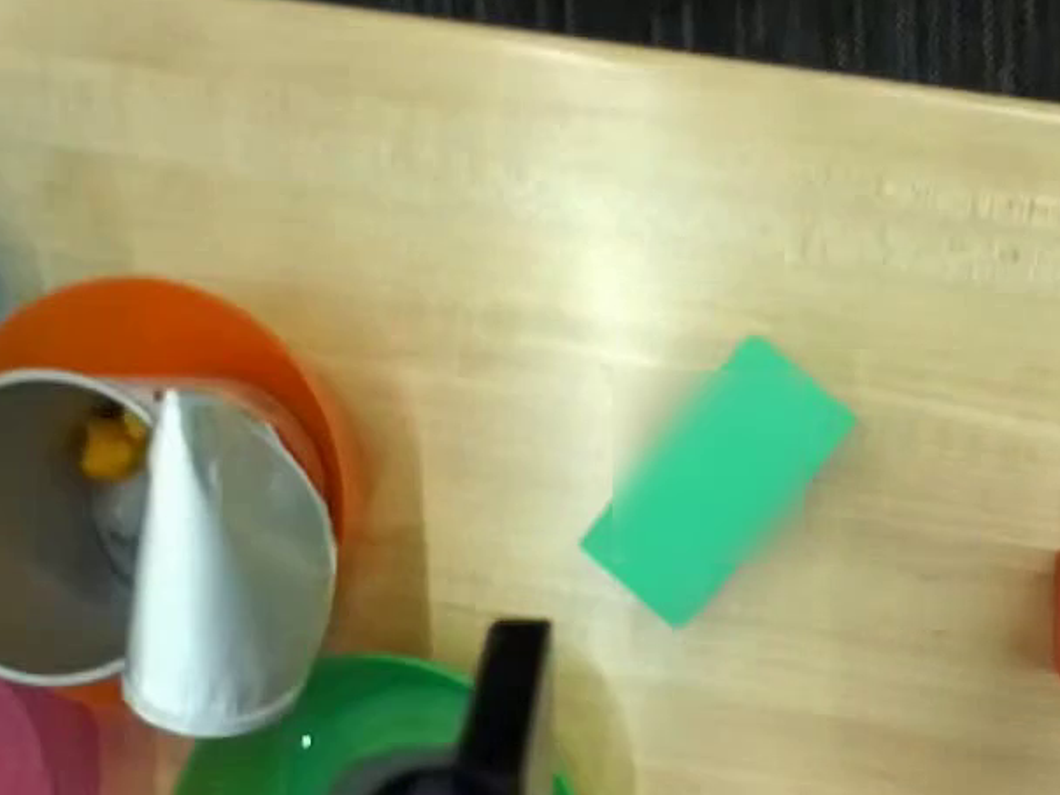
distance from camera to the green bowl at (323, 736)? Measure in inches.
15.4 inches
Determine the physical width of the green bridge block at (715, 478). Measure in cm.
3.9 centimeters
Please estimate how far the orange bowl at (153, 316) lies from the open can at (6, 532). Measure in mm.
70 millimeters
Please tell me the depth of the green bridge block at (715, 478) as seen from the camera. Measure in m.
0.335 meters
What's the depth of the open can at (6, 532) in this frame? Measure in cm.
34.5 centimeters
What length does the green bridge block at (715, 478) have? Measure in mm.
73 millimeters
